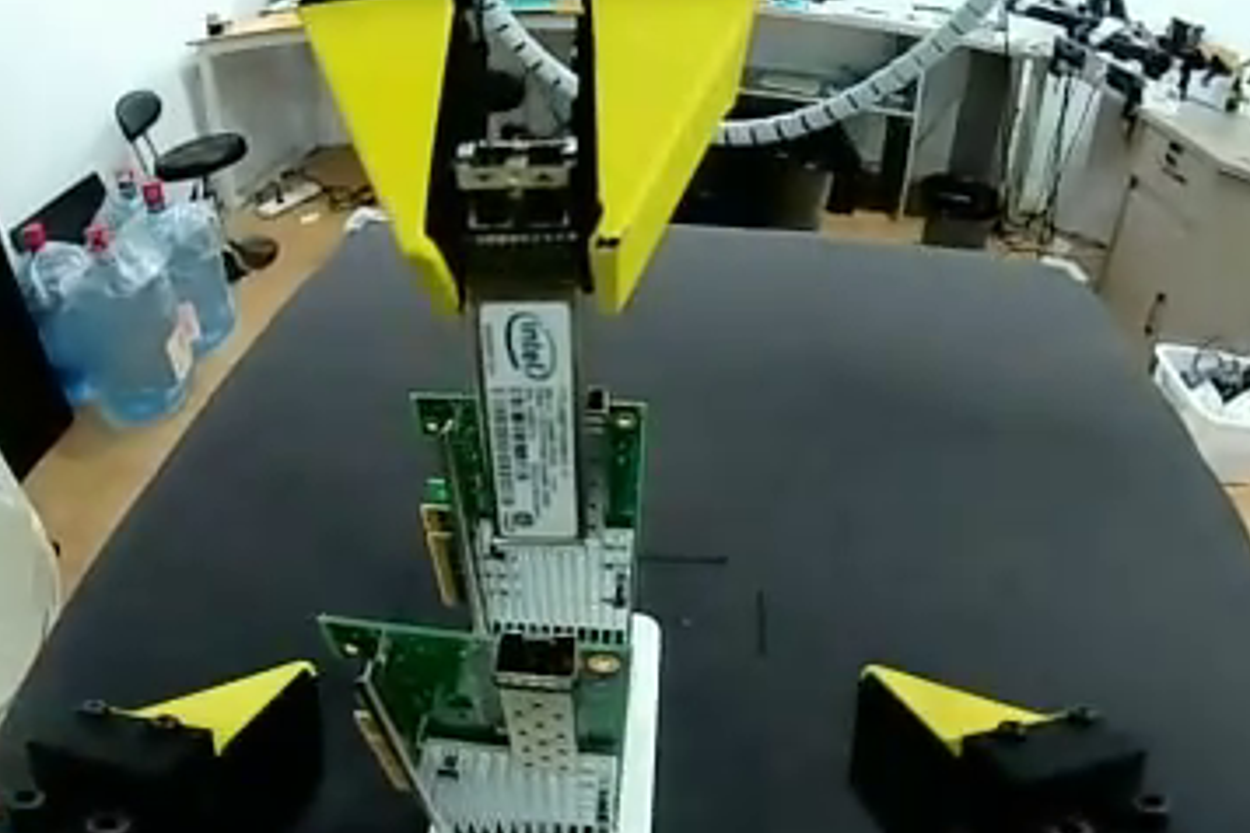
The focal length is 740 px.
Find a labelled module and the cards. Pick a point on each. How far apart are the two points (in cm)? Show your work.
Labelled module: at (523, 386), depth ≈ 11.2 cm
Cards: at (495, 740), depth ≈ 16.4 cm
Difference across the image ≈ 8.4 cm
Depth difference = 16.4 - 11.2 = 5.2 cm
Straight-line distance = √(difference across the image² + depth difference²) = √(8.4² + 5.2²) = 9.9 cm
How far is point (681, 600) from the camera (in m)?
0.326
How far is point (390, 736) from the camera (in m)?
0.164
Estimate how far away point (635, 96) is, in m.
0.098
